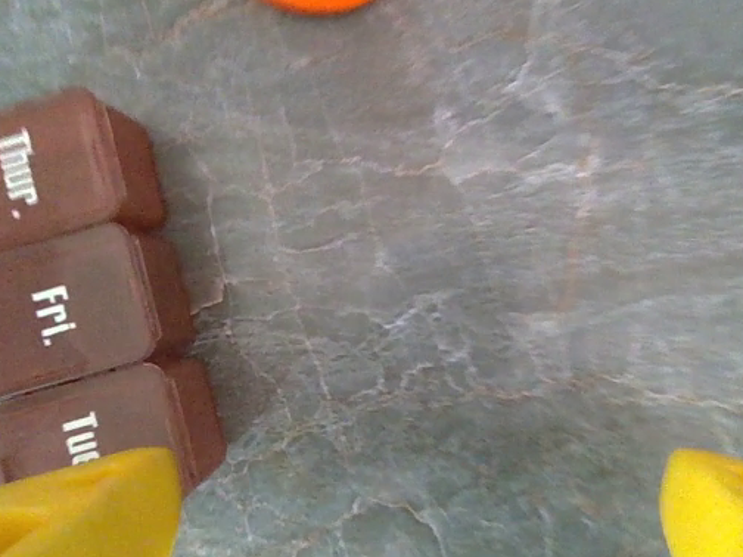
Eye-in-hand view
Is my end effector aligned on the box located at [68, 311] inside 33 mm? Yes or no? no
how far forward along the approach axis is the box located at [68, 311] relative to the finger tips
Report lengths in mm. About 29 mm.
